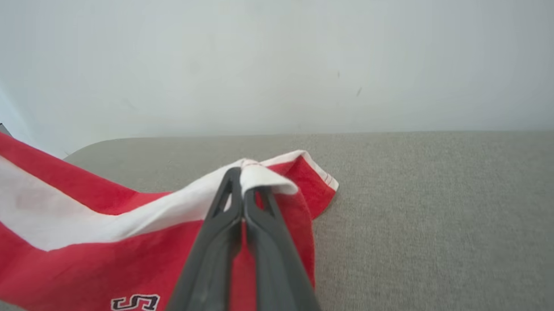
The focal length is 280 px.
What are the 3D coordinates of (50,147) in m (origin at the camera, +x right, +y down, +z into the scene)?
(-0.803, -0.028, 0.910)

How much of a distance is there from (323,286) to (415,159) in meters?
0.168

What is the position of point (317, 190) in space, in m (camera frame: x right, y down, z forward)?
(0.035, 0.030, 0.246)

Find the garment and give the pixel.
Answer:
[33, 237]

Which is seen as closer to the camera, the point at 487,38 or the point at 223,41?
the point at 487,38

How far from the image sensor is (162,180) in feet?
1.086

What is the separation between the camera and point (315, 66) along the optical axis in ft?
1.546

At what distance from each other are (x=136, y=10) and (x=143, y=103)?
0.702 feet

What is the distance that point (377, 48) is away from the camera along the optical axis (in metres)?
0.429

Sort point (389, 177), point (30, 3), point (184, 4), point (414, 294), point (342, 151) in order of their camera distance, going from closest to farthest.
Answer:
1. point (414, 294)
2. point (389, 177)
3. point (342, 151)
4. point (184, 4)
5. point (30, 3)

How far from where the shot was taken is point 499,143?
0.299 m

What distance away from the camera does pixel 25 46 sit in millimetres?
658

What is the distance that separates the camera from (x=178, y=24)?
1.630 feet

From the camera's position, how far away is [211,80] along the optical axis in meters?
0.550

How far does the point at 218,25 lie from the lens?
476 mm

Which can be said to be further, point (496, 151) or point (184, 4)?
point (184, 4)

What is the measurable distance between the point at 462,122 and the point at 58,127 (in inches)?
41.69

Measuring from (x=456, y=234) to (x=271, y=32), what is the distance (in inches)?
15.20
